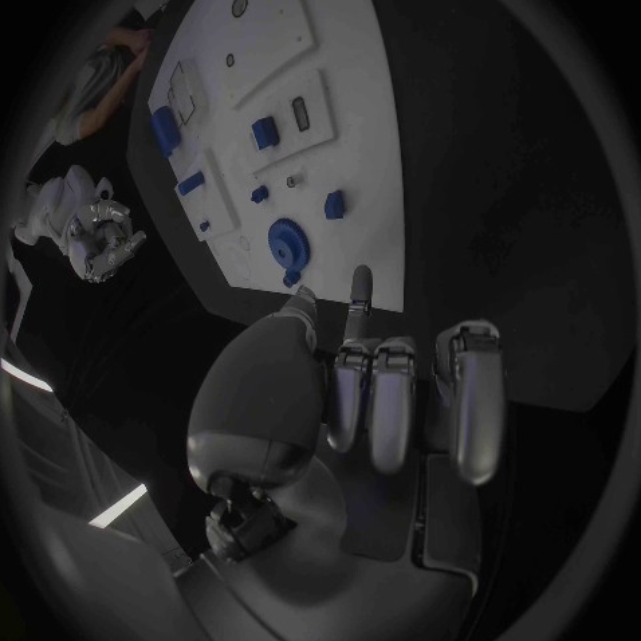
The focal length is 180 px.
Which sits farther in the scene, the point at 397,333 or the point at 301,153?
the point at 397,333

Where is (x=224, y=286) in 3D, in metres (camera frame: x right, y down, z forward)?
(-0.248, -0.071, 0.428)

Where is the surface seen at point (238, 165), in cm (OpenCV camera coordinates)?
(-10.6, -15.9, 18.7)

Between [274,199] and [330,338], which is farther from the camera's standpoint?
[330,338]

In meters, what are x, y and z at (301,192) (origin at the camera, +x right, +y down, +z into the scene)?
(-0.022, -0.112, 0.179)

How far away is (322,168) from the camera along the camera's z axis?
0.152 m

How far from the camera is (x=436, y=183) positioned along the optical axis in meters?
0.116

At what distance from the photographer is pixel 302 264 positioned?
9.01 inches

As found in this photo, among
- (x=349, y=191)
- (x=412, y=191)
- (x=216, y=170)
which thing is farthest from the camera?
(x=216, y=170)

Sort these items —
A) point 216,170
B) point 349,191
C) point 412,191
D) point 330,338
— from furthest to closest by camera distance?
1. point 330,338
2. point 216,170
3. point 349,191
4. point 412,191

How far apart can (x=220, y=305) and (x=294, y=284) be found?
371 mm

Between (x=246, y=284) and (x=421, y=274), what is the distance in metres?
0.325

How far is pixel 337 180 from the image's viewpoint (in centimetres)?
15.3

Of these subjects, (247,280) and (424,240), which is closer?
(424,240)

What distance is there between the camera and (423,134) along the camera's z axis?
0.324 ft

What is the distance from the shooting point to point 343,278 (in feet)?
0.745

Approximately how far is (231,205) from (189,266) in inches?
14.77

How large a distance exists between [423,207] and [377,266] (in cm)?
7.2

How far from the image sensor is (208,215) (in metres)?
0.254

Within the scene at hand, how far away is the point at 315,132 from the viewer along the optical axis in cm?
12.4

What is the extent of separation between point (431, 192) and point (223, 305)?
558mm

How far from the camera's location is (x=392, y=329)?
247 mm

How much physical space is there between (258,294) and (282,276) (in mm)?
104
